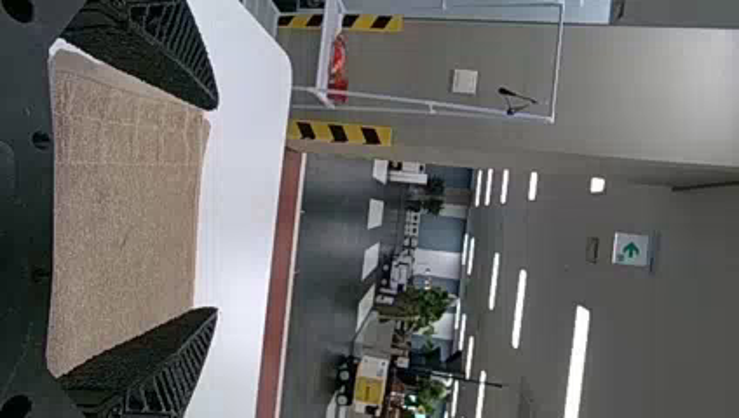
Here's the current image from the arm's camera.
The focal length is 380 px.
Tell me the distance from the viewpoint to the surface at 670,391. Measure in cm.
About 241.8cm
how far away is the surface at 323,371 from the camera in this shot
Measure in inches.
About 183.9in
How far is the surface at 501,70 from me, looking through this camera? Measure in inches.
About 78.5in
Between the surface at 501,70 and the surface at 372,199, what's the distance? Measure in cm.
About 501.4cm
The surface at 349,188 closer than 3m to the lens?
No
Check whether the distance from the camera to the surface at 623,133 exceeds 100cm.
Yes
